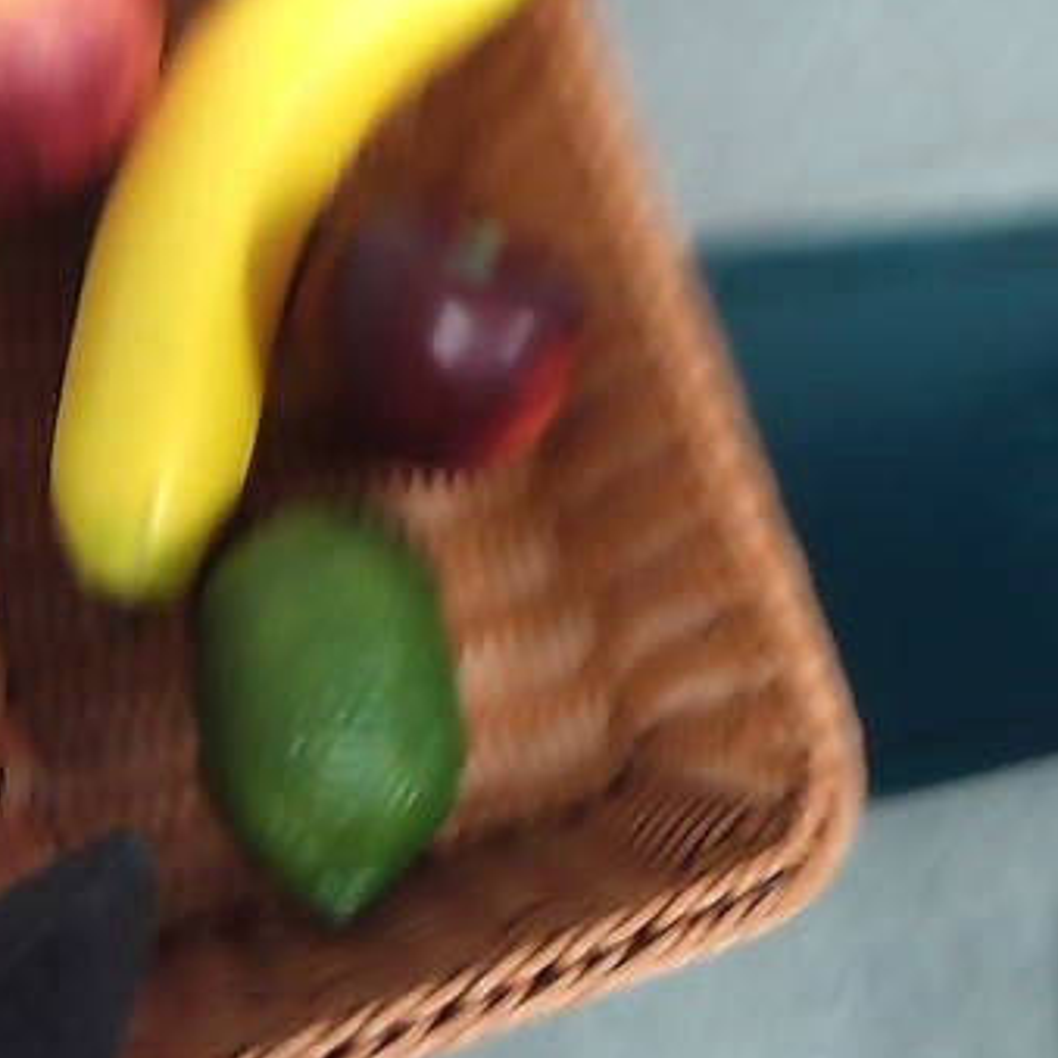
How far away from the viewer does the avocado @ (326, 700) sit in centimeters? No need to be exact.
28
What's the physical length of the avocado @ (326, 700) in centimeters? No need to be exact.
9
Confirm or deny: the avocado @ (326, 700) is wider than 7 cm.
no
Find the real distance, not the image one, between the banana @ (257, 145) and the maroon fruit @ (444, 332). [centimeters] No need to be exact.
7
